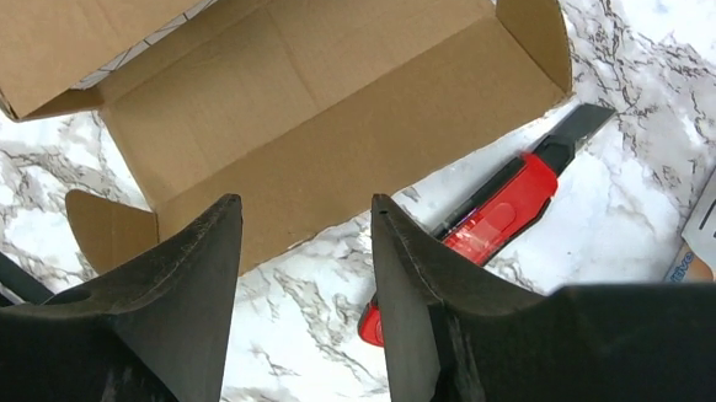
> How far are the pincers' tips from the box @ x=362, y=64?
146 mm
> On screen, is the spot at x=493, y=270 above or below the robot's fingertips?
below
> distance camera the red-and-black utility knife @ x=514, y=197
263 mm
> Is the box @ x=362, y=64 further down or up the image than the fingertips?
up
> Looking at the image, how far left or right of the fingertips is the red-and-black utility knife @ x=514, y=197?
right 110 mm
